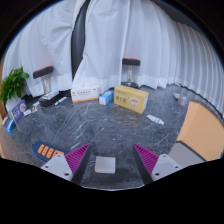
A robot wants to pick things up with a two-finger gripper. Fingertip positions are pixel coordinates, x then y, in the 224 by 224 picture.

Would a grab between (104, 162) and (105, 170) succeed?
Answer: No

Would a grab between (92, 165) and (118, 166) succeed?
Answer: Yes

